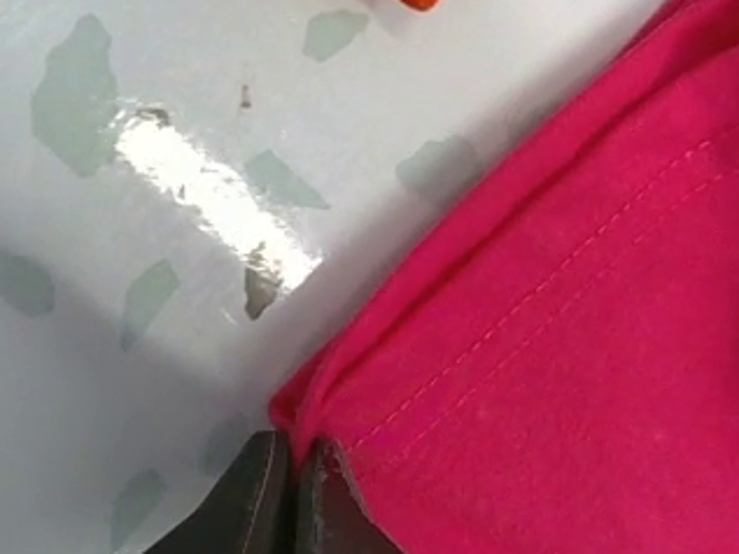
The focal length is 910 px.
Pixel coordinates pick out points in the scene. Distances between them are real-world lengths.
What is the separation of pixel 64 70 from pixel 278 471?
0.215 ft

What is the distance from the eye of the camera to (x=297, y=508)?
115mm

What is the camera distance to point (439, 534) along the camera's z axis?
165mm

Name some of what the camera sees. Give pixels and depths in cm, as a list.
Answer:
- magenta shirt (681, 394): 17.9 cm

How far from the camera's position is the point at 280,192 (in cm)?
14.7

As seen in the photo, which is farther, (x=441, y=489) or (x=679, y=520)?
(x=679, y=520)

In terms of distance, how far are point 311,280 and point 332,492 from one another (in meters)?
0.047

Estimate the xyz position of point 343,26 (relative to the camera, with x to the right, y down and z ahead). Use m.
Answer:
(-0.004, -0.040, 0.147)

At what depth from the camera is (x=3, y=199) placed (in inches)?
5.17

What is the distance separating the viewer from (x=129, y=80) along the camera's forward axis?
135 millimetres

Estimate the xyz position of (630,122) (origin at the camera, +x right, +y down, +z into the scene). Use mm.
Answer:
(47, -28, 166)

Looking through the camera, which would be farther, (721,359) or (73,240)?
(721,359)

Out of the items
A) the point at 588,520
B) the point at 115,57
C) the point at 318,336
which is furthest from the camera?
the point at 588,520

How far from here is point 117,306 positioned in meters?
0.140

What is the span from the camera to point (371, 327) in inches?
6.06

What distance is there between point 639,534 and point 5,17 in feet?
0.483

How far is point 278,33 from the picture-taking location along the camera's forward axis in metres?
0.143

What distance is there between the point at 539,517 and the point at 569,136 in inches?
2.80
